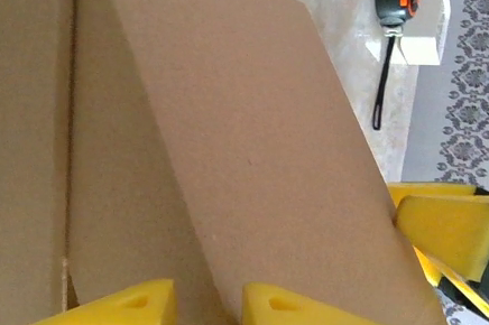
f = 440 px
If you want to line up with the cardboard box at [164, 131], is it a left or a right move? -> Left.
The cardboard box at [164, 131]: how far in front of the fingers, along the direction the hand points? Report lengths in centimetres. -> That'd be 3 cm.
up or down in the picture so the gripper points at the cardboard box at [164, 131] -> Shift up, then it points at the cardboard box at [164, 131].
